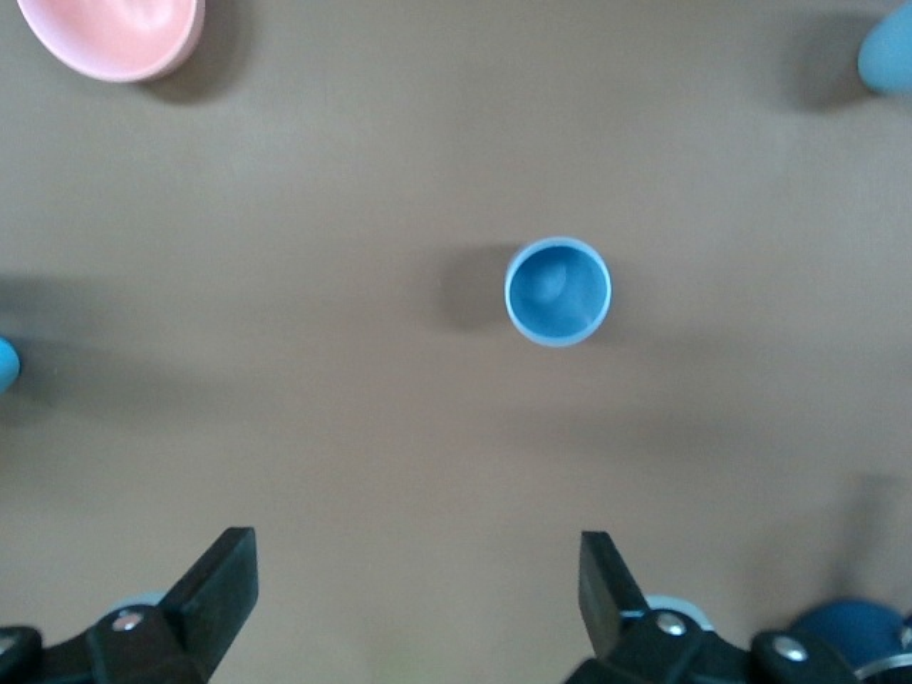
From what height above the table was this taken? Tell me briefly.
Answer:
It's 51.0 cm up.
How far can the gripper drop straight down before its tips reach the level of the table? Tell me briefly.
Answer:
The drop is 36.7 cm.
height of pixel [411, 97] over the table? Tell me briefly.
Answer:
Its height is 0.0 cm.
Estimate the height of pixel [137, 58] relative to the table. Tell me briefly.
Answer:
Its height is 2.7 cm.
